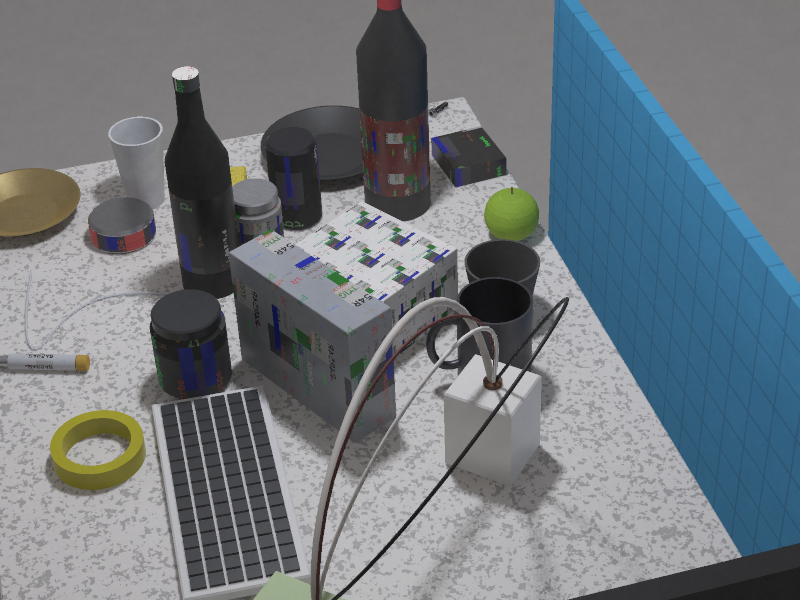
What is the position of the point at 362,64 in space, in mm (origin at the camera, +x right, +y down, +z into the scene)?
(-46, -290, 2018)

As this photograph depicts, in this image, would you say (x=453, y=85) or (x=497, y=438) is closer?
(x=497, y=438)

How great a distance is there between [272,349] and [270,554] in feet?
0.93

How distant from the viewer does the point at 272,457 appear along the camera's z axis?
70.13 inches

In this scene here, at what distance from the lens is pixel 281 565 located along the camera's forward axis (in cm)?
166.2

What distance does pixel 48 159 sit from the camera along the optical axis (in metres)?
3.75

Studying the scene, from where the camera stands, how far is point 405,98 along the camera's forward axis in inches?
79.96

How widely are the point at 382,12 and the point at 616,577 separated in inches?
29.62

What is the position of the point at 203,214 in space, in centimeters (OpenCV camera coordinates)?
(-23.4, -10.2, 194.9)

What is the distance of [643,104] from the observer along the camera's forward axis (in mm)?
2081

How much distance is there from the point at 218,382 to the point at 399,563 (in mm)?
338

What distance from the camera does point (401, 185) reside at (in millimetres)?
2109

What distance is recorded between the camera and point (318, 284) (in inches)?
70.32

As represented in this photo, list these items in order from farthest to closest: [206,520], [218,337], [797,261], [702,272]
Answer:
[797,261], [702,272], [218,337], [206,520]

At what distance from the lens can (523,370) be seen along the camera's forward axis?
4.749 ft

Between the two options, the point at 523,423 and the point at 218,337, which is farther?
the point at 218,337

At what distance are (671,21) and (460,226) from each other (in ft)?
7.20
